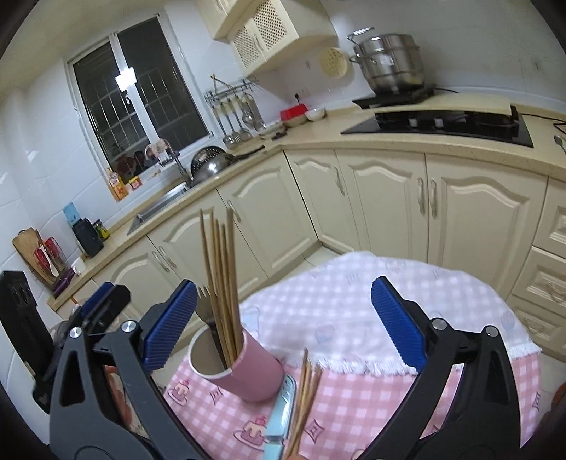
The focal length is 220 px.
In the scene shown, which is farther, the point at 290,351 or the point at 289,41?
the point at 289,41

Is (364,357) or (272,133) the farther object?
(272,133)

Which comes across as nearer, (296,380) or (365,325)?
(296,380)

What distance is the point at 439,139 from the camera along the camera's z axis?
0.485 metres

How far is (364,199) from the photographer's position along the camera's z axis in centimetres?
88.9

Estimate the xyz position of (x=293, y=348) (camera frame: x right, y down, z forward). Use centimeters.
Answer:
(1.3, 18.9, 27.8)

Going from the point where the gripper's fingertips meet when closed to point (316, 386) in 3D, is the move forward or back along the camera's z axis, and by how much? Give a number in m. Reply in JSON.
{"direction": "forward", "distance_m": 0.086}

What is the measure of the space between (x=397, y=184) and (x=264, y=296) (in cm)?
58.9

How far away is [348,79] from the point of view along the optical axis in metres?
1.144

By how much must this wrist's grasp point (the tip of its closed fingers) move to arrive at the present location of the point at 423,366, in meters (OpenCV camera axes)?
(0.048, 0.016, -0.077)

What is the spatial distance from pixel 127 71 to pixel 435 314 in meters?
2.056

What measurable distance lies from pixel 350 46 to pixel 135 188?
1.723 metres

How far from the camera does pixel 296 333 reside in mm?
298

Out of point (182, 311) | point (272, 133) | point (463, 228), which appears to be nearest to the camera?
point (182, 311)

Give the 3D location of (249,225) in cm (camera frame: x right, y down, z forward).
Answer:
(-19.9, 3.9, 120.1)

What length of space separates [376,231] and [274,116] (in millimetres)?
1298

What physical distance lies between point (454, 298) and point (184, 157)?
65.76 inches

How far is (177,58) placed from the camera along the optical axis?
1212 mm

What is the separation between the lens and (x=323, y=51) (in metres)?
1.097

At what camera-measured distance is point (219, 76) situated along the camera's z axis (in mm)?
1378

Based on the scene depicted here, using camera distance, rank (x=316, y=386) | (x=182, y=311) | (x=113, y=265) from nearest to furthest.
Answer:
(x=182, y=311) → (x=316, y=386) → (x=113, y=265)

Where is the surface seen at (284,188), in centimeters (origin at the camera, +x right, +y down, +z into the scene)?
(-0.3, -17.2, 126.4)

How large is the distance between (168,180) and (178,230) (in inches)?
24.45

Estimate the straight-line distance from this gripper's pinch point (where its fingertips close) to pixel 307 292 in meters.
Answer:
0.254

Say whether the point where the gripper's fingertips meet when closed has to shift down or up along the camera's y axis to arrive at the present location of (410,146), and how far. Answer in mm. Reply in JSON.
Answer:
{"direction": "up", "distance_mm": 252}

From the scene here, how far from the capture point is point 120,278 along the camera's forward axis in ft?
2.836

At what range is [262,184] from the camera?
1.183 metres
